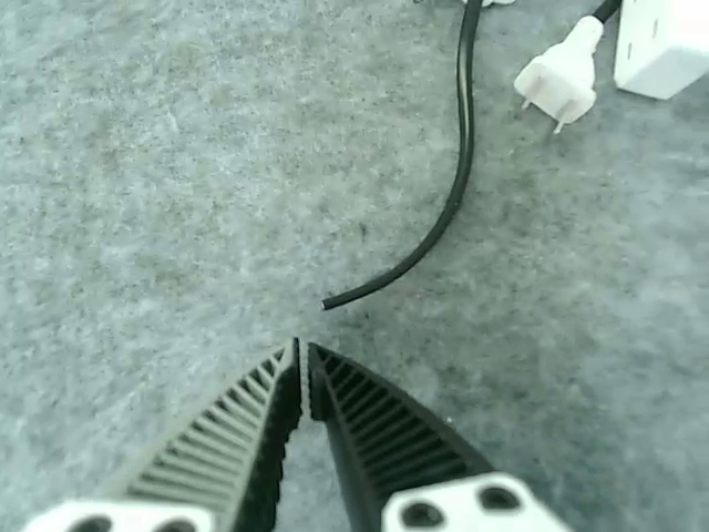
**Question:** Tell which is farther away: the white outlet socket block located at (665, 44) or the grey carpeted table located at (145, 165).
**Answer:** the grey carpeted table

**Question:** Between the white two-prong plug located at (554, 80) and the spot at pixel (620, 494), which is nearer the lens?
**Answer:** the spot at pixel (620, 494)

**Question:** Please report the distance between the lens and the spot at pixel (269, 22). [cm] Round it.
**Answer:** 19cm

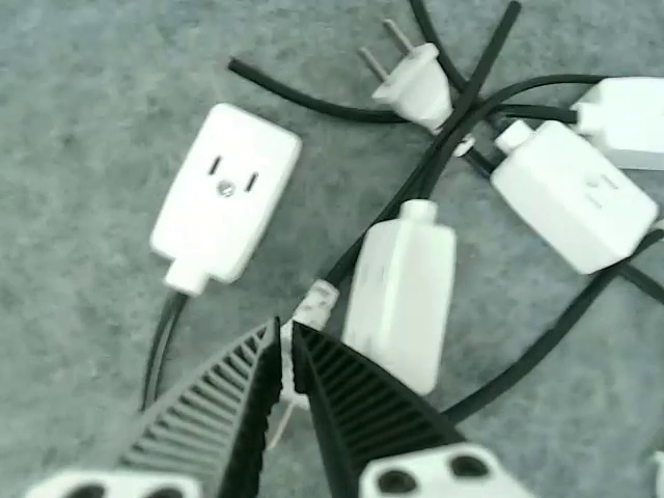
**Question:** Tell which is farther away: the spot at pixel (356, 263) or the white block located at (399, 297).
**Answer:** the spot at pixel (356, 263)

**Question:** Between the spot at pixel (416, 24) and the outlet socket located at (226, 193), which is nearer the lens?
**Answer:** the outlet socket located at (226, 193)

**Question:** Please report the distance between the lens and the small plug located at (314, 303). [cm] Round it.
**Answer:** 15cm

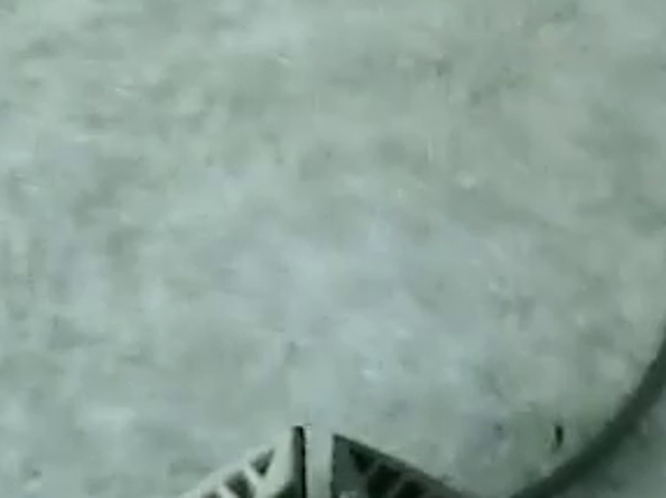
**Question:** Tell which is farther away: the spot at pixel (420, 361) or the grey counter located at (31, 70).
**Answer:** the grey counter located at (31, 70)

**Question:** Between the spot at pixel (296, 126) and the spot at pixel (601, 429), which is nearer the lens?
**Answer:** the spot at pixel (601, 429)

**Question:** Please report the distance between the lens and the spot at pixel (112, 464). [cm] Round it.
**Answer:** 19cm

